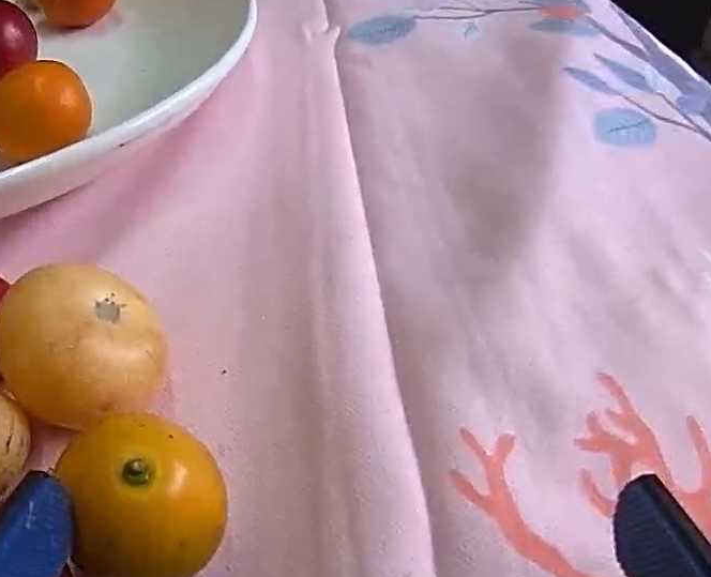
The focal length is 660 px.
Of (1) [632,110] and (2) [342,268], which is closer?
(2) [342,268]

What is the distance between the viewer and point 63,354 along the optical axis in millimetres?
133

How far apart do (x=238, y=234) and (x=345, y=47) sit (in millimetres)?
141

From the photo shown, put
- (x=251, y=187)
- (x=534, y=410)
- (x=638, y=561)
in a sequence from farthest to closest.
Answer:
(x=251, y=187)
(x=534, y=410)
(x=638, y=561)

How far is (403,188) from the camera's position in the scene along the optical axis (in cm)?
23.1

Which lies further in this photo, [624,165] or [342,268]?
[624,165]

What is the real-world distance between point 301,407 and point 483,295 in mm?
66

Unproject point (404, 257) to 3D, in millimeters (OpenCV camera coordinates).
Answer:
(15, -10, 206)

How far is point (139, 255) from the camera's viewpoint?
19.6 centimetres

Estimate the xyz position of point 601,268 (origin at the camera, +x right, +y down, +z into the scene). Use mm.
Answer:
(82, -7, 209)

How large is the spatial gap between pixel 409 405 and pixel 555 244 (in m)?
0.08

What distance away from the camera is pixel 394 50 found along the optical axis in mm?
303

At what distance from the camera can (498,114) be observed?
0.27m

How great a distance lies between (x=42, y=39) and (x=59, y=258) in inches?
6.06

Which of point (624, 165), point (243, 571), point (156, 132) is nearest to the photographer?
point (243, 571)

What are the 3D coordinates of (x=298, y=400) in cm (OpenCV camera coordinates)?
(-1.5, 2.9, 16.6)

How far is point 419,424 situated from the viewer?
0.16 m

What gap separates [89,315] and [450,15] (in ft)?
0.91

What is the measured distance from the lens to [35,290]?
137 mm

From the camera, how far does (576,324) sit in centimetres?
19.1

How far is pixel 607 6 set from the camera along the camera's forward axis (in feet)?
1.20

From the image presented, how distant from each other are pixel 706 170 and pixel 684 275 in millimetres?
75

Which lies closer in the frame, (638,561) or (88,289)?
(638,561)
